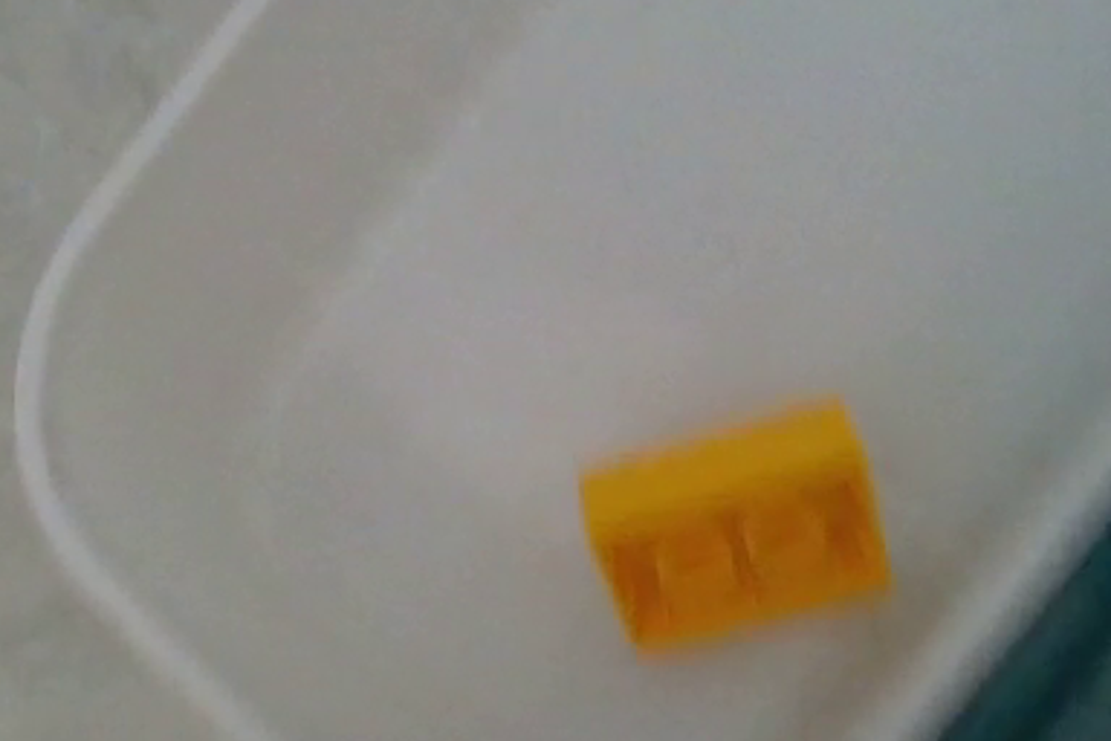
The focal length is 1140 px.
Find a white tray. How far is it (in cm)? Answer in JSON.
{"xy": [849, 105], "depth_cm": 23.0}
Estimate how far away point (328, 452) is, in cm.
24.9
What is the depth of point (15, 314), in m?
0.287
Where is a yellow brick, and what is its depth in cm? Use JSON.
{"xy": [736, 528], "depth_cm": 19.9}
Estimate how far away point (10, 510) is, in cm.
27.6
